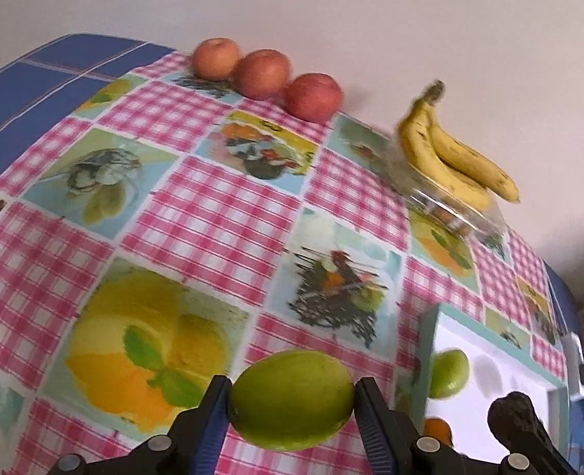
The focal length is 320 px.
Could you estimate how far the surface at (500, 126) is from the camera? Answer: Estimated at 40.7 cm.
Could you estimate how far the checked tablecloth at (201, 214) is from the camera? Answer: Estimated at 25.8 cm.
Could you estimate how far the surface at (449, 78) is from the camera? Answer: Estimated at 39.1 cm.
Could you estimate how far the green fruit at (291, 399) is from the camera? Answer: Estimated at 8.7 cm.
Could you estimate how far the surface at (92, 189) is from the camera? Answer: Estimated at 23.5 cm.
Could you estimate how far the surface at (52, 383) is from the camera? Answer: Estimated at 13.9 cm.
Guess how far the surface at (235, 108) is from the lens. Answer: Estimated at 37.8 cm.
